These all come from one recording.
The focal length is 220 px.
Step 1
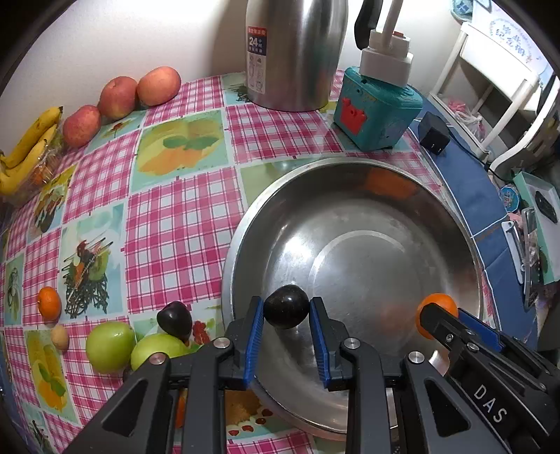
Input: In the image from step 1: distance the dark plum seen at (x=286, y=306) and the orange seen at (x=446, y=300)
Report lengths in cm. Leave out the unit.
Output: 12
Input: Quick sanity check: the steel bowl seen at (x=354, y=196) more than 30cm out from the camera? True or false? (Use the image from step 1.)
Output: False.
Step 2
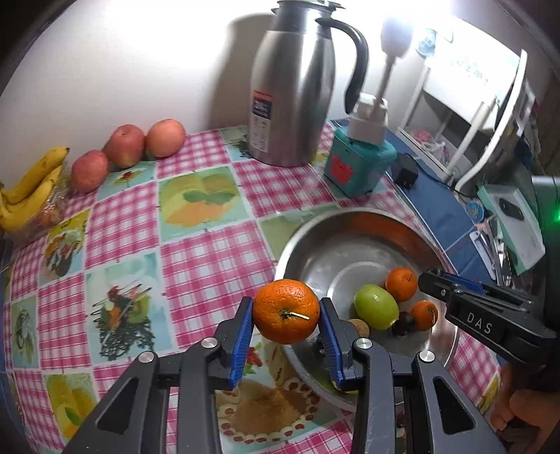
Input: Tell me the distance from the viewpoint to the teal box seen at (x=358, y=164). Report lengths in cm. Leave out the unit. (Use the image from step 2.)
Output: 25
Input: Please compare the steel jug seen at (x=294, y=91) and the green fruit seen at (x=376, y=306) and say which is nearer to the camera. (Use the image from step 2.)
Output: green fruit
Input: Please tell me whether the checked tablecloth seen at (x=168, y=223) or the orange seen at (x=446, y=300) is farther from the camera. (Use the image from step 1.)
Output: checked tablecloth
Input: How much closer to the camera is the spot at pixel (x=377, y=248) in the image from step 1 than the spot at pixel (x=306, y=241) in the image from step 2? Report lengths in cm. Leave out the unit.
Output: 4
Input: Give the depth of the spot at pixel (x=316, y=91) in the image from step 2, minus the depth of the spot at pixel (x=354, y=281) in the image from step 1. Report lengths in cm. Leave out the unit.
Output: 6
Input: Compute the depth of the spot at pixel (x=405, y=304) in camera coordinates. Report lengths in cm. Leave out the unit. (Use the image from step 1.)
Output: 17
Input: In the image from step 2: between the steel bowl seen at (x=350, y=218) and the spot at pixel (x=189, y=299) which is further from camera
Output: steel bowl seen at (x=350, y=218)
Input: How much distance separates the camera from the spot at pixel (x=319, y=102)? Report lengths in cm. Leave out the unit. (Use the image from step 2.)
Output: 25
